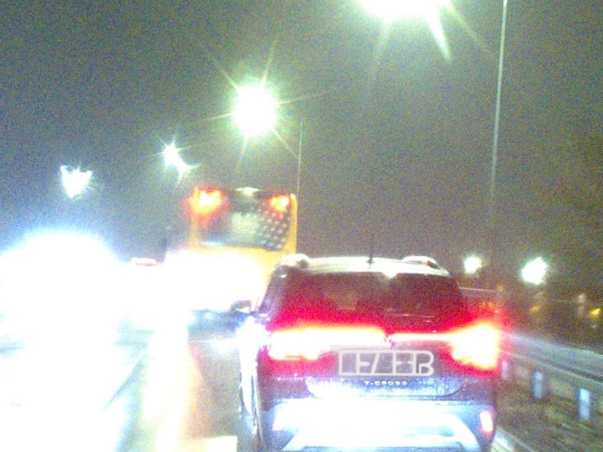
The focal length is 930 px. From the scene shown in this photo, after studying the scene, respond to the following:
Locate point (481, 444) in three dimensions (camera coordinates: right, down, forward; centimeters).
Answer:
(109, 126, 559)

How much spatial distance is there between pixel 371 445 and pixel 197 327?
1551 cm

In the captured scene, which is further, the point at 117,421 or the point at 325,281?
the point at 117,421

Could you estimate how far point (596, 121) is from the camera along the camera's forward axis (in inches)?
991

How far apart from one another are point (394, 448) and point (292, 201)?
15764 millimetres

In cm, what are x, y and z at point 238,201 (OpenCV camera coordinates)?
(-144, -53, 2107)

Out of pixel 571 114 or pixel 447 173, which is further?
pixel 571 114

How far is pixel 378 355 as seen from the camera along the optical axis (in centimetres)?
575

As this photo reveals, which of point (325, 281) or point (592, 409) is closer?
point (325, 281)

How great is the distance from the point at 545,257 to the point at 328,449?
16588 mm

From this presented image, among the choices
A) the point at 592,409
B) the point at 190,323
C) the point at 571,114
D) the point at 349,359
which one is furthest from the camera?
the point at 571,114

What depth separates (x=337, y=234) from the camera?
5.85m

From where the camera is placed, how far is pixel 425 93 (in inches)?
232

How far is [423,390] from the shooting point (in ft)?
18.8

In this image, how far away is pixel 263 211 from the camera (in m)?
21.1

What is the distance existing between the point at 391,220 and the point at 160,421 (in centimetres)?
379

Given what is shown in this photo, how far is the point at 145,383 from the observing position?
1130 cm

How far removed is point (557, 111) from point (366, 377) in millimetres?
19118

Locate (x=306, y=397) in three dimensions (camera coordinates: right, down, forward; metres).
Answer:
(0.03, 1.01, 5.70)

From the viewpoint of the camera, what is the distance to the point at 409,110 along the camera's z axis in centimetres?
579

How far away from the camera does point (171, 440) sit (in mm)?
7824

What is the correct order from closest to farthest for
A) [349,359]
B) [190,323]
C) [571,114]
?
[349,359], [190,323], [571,114]

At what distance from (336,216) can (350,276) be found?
0.39 meters
